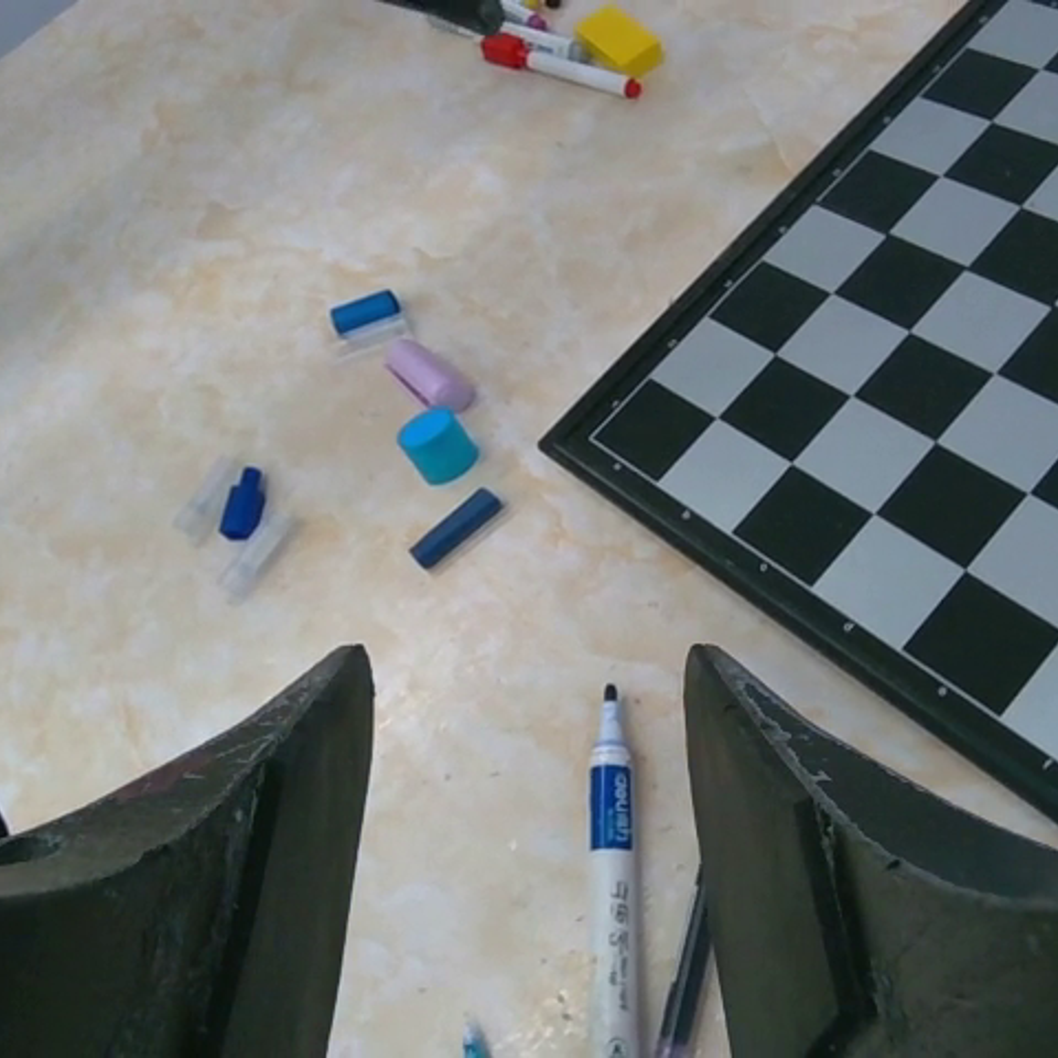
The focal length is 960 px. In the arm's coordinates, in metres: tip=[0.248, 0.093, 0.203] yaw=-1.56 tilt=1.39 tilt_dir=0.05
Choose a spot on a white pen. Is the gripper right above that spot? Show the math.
White pen: at (611, 761)
Where the gripper would land: (679, 875)
Gap right in the image: about -0.021 m
Gap up in the image: about 0.039 m
Image right, in the arm's axes = (cos(yaw), sin(yaw)) = (cos(-1.56), sin(-1.56)) = (0.011, -1.000)
Image up, in the arm's axes = (-sin(yaw), cos(yaw)) = (1.000, 0.011)
Move = gap right * image right + gap up * image up = -0.021 * (0.011, -1.000) + 0.039 * (1.000, 0.011) = (0.039, 0.021) m
Target = tip + move = (0.248, 0.093) + (0.039, 0.021) = (0.287, 0.114) m
Length of the move = sqrt(0.039^2 + 0.021^2) = 0.044 m
Lined up (within 0.02 m)? 0.044 >= 0.02, so no
